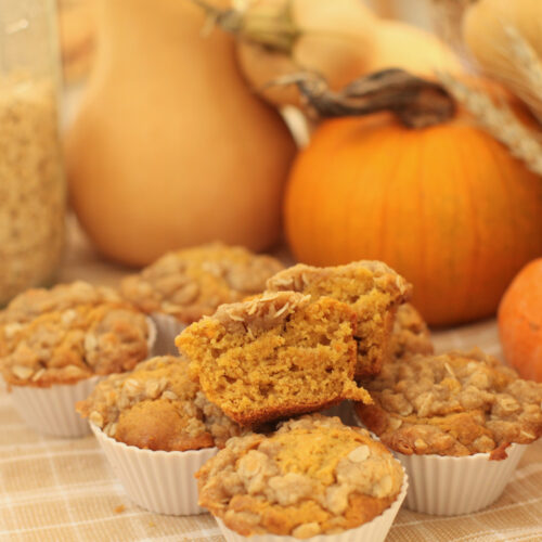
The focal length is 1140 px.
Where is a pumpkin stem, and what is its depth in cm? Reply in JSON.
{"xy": [377, 98], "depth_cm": 64.2}
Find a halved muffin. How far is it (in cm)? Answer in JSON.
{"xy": [273, 357], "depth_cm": 46.3}
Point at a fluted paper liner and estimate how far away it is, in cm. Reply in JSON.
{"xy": [456, 480], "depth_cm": 47.5}
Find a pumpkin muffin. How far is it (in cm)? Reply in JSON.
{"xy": [300, 479], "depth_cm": 42.9}
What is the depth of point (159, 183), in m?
0.722
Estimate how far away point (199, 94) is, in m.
0.729
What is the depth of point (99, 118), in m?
0.732
